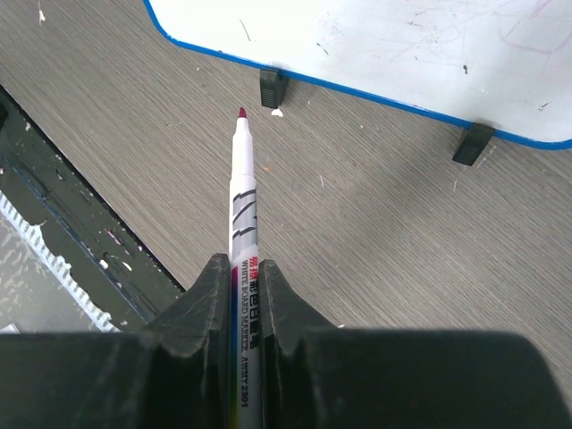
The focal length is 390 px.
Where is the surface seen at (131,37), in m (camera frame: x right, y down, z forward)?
(-0.142, -0.163, 0.345)

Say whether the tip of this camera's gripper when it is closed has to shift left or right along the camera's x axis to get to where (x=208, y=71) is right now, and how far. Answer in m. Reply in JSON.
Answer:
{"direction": "left", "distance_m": 0.050}

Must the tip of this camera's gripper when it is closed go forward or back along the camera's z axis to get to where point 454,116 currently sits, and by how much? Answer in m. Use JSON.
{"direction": "forward", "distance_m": 0.098}

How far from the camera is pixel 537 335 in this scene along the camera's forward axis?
28.1 cm

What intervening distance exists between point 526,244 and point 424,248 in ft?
0.211

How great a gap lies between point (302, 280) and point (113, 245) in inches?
8.35

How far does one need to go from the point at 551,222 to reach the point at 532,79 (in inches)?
4.22

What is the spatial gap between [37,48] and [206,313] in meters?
0.434

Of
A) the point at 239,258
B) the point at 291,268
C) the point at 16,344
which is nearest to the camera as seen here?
the point at 16,344

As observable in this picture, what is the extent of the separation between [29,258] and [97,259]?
0.114 metres

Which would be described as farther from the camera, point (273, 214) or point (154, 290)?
point (154, 290)

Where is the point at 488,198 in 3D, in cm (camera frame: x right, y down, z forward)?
(13.7, -1.1, 27.4)

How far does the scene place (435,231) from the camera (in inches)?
11.42

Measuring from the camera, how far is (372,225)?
0.305 metres

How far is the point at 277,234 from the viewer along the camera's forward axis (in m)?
0.334

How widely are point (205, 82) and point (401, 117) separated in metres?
0.165

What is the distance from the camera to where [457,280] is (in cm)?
29.2

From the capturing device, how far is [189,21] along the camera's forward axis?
277 millimetres

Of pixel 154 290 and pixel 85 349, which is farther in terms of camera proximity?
pixel 154 290

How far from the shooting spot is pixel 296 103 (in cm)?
30.6

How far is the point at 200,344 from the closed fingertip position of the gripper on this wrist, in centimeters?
8.2

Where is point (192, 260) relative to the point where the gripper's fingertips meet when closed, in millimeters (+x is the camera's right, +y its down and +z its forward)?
(-76, 25, 222)

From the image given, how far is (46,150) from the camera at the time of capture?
0.410 meters

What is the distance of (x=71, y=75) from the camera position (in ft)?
1.240

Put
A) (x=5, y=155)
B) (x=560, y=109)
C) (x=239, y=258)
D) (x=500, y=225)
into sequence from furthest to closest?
(x=5, y=155)
(x=500, y=225)
(x=560, y=109)
(x=239, y=258)

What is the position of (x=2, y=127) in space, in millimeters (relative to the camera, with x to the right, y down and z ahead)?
(-334, -103, 426)

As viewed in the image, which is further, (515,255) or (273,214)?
(273,214)
